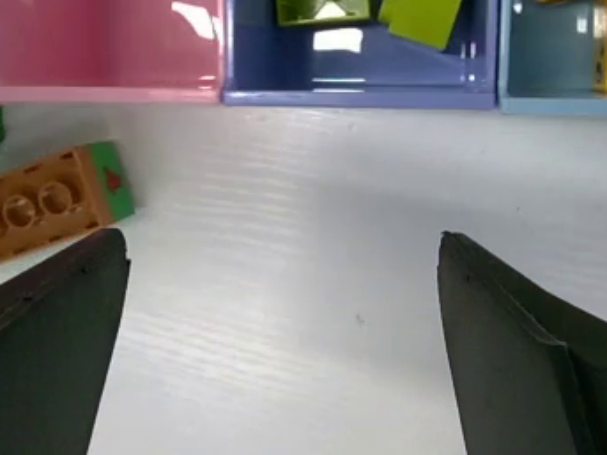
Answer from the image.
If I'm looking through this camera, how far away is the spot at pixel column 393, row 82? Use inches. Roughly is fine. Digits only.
10
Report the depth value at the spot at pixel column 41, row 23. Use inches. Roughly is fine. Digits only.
9
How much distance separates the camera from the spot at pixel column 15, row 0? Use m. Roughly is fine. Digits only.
0.21
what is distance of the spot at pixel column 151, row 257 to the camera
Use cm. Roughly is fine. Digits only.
28
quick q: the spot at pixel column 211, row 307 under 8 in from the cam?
no
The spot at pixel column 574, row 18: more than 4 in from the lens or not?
yes
